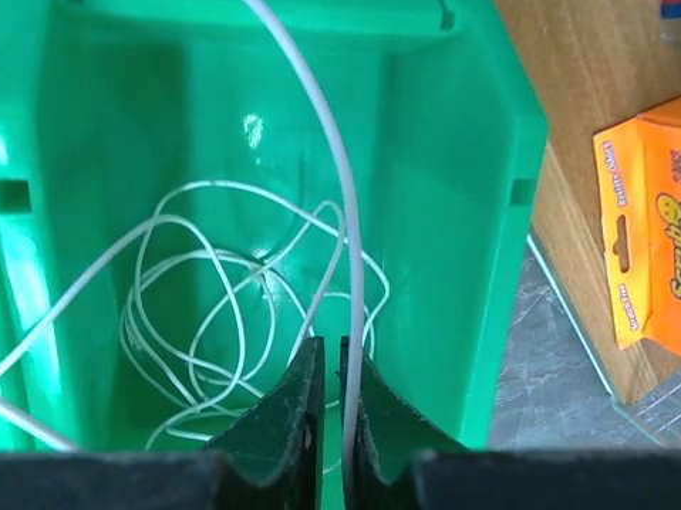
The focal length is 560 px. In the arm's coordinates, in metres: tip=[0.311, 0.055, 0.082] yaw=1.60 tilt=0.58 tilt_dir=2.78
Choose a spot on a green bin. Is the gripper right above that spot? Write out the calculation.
Green bin: pixel (108, 98)
Going straight down, the gripper lands at: (288, 273)
Offset right in the image ~ -0.054 m
Offset up in the image ~ 0.064 m
Image right, in the arm's axes = (cos(yaw), sin(yaw)) = (cos(1.60), sin(1.60)) = (-0.029, 1.000)
Image up, in the arm's axes = (-sin(yaw), cos(yaw)) = (-1.000, -0.029)
Move = offset right * image right + offset up * image up = -0.054 * (-0.029, 1.000) + 0.064 * (-1.000, -0.029) = (-0.062, -0.056) m
New position = tip + move = (0.311, 0.055) + (-0.062, -0.056) = (0.249, -0.001) m
Distance to move = sqrt((-0.062)**2 + (-0.056)**2) = 0.084 m
Lined up (within 0.02 m)? 0.084 >= 0.02, so no
